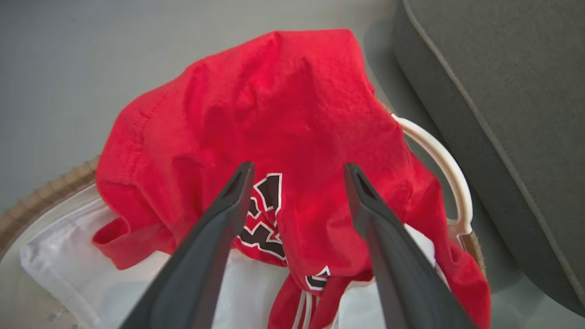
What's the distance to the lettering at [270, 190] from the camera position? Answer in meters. 0.194 m
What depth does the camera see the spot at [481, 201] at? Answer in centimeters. 38.2 cm
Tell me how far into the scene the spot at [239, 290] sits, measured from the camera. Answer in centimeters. 20.4 cm
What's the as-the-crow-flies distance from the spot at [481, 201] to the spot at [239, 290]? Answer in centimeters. 42.2 cm
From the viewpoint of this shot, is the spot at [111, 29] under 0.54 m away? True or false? true
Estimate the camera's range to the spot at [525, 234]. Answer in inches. 11.6 in
